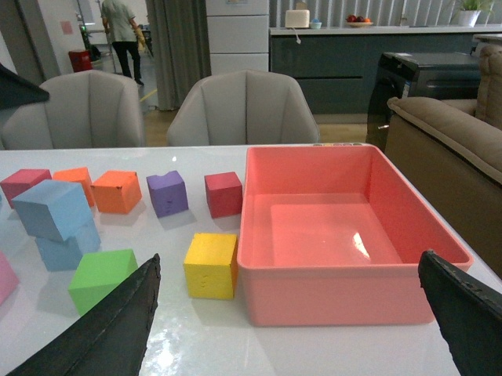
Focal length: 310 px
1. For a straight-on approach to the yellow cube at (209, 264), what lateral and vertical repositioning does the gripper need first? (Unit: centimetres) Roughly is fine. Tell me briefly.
The offset is 6 centimetres left and 20 centimetres down.
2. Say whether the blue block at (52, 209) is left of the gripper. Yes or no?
Yes
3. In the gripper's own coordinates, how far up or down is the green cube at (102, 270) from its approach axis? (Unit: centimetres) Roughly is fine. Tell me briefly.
The gripper should go 20 centimetres down.
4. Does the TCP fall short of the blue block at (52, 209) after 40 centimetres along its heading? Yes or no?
No
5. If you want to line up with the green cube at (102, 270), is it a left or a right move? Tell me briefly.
The green cube at (102, 270)? left.
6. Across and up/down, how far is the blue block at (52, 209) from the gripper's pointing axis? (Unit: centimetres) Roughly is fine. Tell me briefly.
The gripper should go 26 centimetres left and 15 centimetres down.
